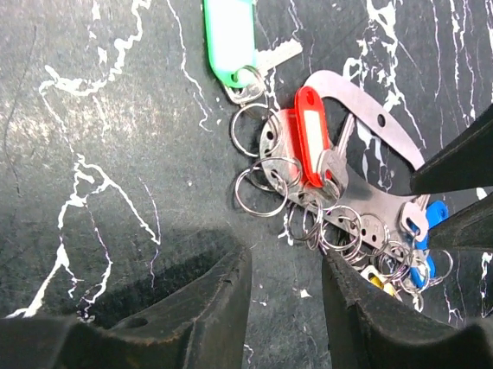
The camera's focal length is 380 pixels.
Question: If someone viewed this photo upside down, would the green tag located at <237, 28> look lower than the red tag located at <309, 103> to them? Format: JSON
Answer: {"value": "yes"}

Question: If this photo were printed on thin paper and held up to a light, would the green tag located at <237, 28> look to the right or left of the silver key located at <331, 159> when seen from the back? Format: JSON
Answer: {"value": "right"}

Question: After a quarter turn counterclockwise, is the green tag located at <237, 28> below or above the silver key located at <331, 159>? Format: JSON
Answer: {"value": "below"}

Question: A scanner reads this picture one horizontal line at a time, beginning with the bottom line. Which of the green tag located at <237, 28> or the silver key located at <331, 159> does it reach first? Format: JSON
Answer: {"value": "the silver key"}

